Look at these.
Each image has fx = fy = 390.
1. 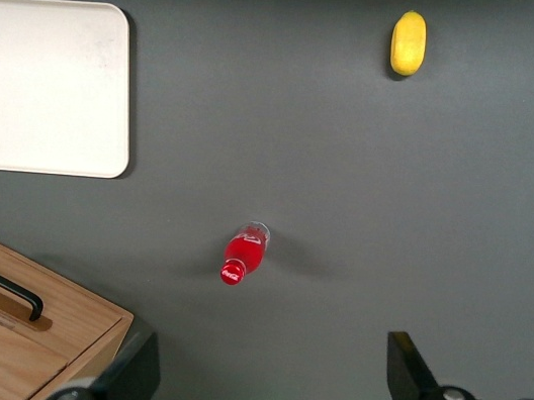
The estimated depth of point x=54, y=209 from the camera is 69 cm.
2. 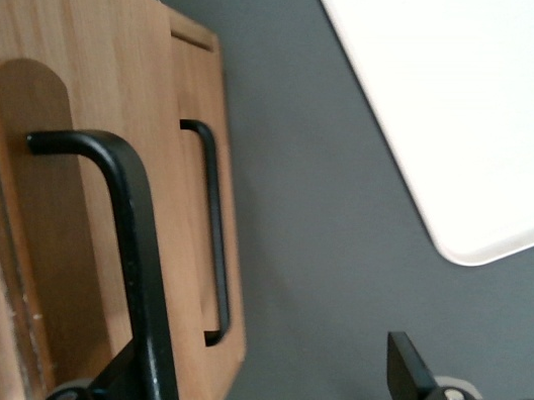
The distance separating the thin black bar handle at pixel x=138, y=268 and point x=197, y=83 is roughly 24 cm.
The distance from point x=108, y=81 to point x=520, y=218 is 36 cm.
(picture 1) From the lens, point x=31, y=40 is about 65 cm away.
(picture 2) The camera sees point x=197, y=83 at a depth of 33 cm.
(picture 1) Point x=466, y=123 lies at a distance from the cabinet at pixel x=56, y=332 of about 70 cm.
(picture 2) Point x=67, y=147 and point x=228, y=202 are 28 cm apart.
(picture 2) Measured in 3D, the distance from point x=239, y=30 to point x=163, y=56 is 16 cm.
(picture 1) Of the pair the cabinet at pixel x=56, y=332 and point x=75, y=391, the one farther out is the cabinet at pixel x=56, y=332.
